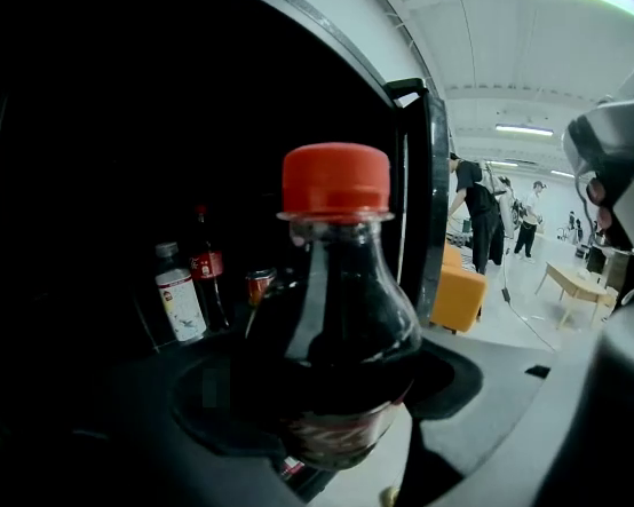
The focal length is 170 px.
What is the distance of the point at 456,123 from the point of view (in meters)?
2.50

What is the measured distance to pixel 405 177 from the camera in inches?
7.24

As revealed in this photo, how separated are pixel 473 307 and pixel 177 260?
1.30 metres

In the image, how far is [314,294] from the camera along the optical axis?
0.237 ft

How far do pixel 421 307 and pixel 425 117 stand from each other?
244 millimetres

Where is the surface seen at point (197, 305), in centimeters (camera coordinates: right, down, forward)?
(-21.6, 9.3, 27.7)

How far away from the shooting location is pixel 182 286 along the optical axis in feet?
0.82

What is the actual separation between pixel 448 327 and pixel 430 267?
1080mm

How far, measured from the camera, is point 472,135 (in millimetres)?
2745

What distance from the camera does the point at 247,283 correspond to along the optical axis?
313mm

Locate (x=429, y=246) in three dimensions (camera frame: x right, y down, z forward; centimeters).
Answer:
(13.8, -0.8, 18.6)

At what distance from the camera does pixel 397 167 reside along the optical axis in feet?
0.60

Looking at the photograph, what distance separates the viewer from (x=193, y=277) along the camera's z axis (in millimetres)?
268

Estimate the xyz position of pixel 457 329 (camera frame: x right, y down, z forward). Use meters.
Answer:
(0.875, 0.492, 0.848)

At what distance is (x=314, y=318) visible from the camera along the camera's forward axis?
0.234 feet

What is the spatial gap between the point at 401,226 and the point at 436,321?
109.3 centimetres
